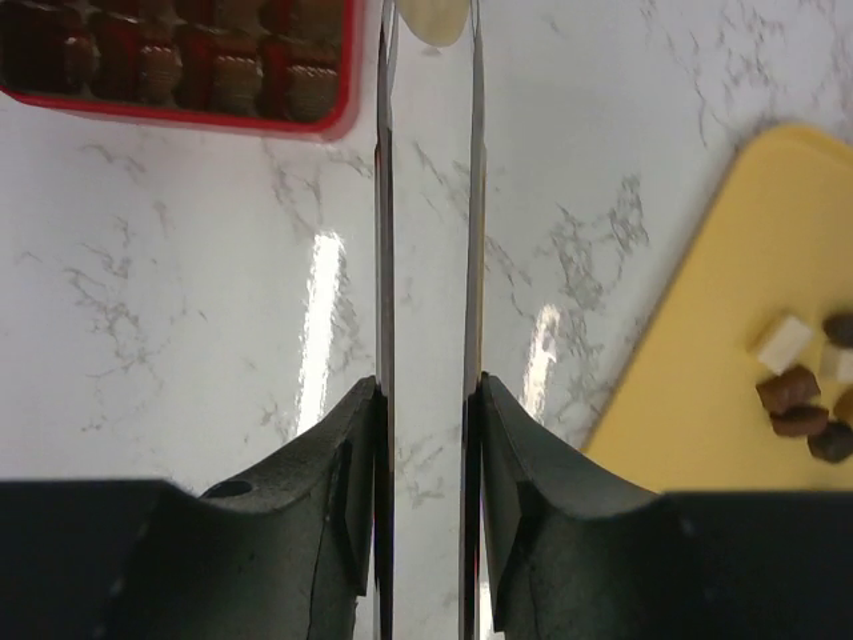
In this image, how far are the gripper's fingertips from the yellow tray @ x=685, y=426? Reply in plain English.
Straight-line range from the fingertips to the yellow tray @ x=685, y=426: 11.7 inches.
